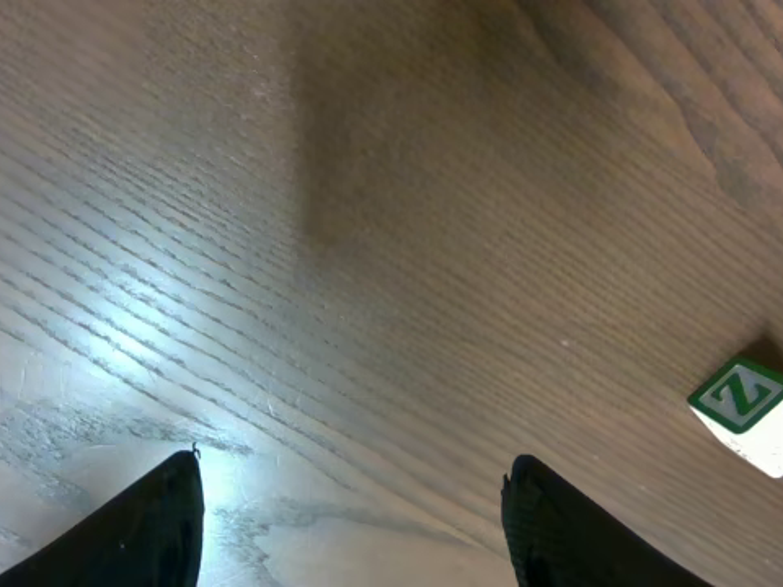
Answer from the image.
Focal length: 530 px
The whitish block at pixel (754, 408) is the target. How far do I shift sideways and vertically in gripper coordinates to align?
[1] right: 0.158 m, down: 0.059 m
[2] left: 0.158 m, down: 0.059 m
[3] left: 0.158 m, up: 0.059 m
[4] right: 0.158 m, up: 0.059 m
1
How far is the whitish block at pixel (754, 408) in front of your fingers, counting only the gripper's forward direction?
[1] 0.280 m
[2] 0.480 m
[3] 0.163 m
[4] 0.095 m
4
